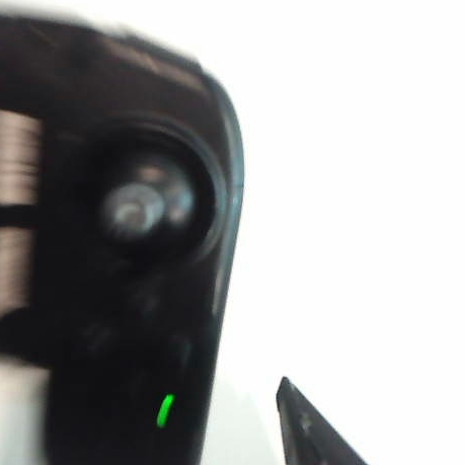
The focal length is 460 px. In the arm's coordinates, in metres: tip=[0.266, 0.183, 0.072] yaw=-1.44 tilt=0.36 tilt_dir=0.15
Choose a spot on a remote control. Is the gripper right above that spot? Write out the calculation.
Remote control: at (48, 233)
Going straight down, the gripper lands at: (134, 383)
Gap right in the picture ≈ -0.019 m
Gap up in the picture ≈ 0.033 m
Picture right, in the arm's axes = (cos(yaw), sin(yaw)) = (cos(-1.44), sin(-1.44)) = (0.130, -0.991)
Picture up, in the arm's axes = (-sin(yaw), cos(yaw)) = (0.991, 0.130)
Move = gap right × picture right + gap up × picture up = -0.019 × (0.130, -0.991) + 0.033 × (0.991, 0.130) = (0.030, 0.023) m
New position = tip + move = (0.266, 0.183) + (0.030, 0.023) = (0.296, 0.206) m
Distance to move = √(0.030² + 0.023²) = 0.038 m
Lined up (within 0.02 m)? 0.038 ≥ 0.02, so no
